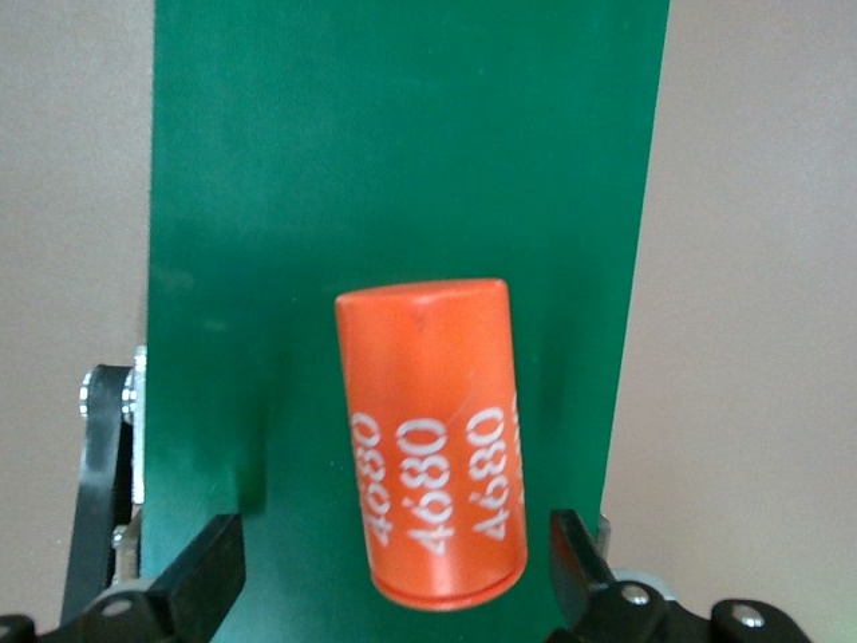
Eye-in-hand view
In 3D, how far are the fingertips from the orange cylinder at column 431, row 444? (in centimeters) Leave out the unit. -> 5.9
